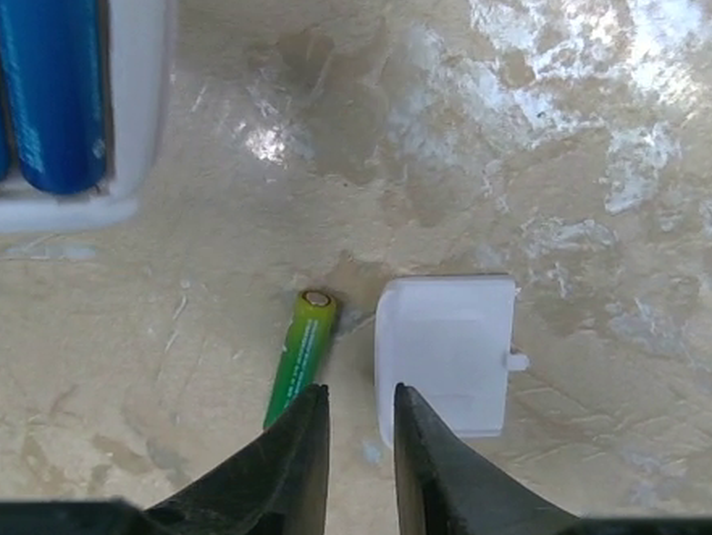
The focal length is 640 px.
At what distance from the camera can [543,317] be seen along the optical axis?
0.163 m

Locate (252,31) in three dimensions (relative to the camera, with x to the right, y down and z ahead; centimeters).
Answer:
(-2.2, -4.9, 13.8)

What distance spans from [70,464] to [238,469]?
121 mm

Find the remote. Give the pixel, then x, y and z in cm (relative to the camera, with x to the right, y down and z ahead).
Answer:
(134, 104), at (-2.4, -1.8, 7.1)

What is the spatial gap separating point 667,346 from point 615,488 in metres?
0.050

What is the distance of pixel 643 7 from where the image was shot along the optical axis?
135 mm

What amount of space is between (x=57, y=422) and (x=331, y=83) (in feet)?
0.404

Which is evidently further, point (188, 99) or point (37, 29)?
point (188, 99)

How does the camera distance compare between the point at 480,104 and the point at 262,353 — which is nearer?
the point at 480,104

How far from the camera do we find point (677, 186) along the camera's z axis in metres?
0.149

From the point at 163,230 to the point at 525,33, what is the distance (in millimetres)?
94

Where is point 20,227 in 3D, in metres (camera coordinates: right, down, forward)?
(-0.041, -0.005, 0.078)

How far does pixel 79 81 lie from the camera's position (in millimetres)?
67

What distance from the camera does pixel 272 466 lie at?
93 mm

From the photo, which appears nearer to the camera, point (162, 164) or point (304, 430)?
point (304, 430)

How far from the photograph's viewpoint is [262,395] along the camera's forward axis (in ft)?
0.574

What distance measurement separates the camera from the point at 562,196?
151mm

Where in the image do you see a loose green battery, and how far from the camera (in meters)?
(299, 349), 0.159 meters

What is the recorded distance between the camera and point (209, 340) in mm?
168
